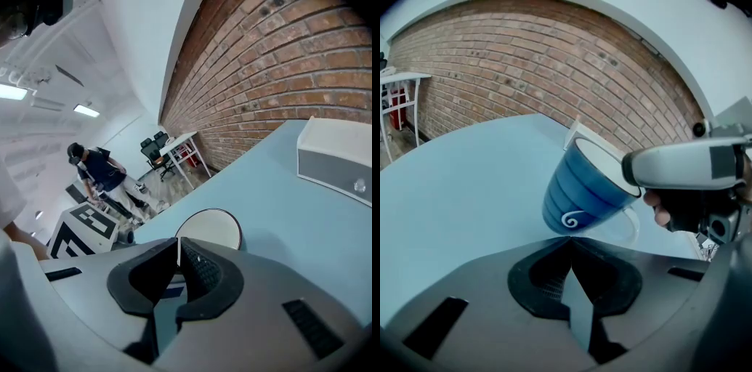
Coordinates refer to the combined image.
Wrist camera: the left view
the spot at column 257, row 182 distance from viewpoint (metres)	0.236
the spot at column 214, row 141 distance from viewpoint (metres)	1.142
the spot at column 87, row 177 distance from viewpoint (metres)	1.026
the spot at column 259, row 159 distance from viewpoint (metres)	0.289
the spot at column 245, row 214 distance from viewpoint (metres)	0.199
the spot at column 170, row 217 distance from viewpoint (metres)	0.317
